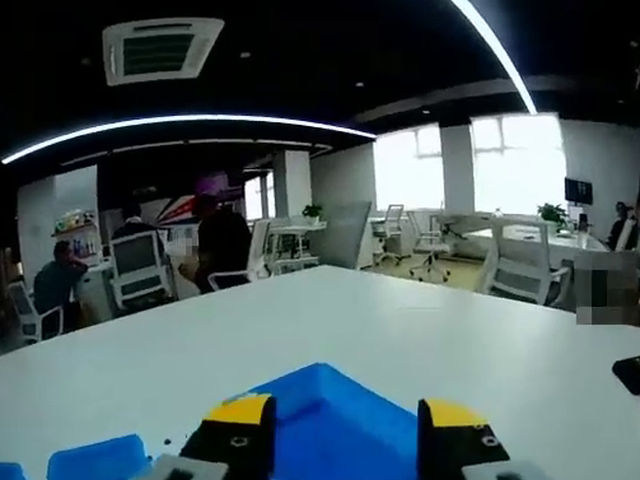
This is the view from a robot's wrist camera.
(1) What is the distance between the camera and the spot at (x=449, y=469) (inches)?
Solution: The spot at (x=449, y=469) lies at roughly 1.9 inches from the camera.
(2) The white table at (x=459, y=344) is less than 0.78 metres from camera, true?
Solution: yes
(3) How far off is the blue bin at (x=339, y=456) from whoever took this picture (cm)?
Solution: In camera coordinates, the blue bin at (x=339, y=456) has a depth of 18.6 centimetres.
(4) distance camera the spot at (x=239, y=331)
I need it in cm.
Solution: In this image, the depth of the spot at (x=239, y=331) is roughly 49.5 centimetres.
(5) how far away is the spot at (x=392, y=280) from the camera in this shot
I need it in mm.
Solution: The spot at (x=392, y=280) appears at a camera distance of 769 millimetres.
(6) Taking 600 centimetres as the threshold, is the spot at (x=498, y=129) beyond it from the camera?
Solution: no
